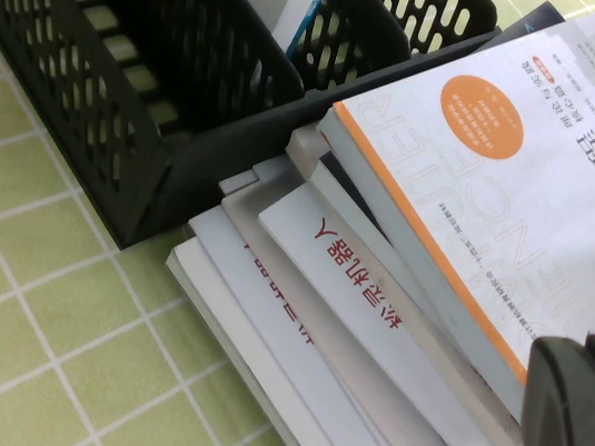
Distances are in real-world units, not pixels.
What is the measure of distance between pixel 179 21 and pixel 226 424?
23.5 cm

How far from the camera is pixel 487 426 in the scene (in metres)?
0.318

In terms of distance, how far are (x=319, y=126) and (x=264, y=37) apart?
5.9 cm

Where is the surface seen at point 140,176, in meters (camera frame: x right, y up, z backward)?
(-0.075, 0.022, -0.327)

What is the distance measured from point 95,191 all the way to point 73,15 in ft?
0.333

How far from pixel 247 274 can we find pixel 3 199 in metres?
0.139

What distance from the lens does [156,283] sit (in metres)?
0.380

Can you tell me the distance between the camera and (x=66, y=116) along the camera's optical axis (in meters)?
0.378

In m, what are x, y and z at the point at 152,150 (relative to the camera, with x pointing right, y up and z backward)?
(-0.065, 0.032, -0.306)

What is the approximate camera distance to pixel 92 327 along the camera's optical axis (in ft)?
1.170

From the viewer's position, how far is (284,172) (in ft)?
1.246

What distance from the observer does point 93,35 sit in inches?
12.30

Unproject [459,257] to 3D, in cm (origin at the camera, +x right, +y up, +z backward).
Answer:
(7.4, -1.6, -30.6)

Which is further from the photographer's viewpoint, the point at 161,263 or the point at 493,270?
the point at 161,263

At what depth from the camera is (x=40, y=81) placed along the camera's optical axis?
0.386 metres

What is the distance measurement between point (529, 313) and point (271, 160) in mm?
161

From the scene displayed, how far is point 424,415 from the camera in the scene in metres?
0.322

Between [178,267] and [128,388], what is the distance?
0.217ft

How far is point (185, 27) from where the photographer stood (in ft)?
1.338
